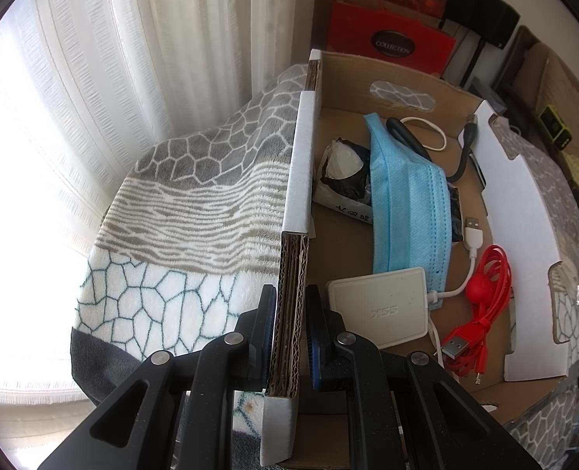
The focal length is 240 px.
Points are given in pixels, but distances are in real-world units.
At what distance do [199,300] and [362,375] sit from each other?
161 millimetres

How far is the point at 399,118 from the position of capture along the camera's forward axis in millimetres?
203

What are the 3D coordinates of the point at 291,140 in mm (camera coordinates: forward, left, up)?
(185, -2, 77)

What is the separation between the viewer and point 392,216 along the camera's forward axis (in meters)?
0.123

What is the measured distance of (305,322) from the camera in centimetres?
10.9

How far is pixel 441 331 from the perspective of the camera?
12.2 cm

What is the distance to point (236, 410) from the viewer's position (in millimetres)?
104

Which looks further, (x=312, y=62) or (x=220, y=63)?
(x=220, y=63)

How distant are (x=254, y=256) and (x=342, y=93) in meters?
0.168

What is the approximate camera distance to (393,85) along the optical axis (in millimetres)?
174

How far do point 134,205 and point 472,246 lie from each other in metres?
0.318

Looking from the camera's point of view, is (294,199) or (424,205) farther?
(424,205)

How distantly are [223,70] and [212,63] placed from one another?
1.9 cm

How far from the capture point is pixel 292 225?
8.4 centimetres

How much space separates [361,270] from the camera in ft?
0.458

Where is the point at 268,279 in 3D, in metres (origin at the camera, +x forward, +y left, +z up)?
(0.139, 0.012, -0.026)

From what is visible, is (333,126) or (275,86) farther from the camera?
(275,86)
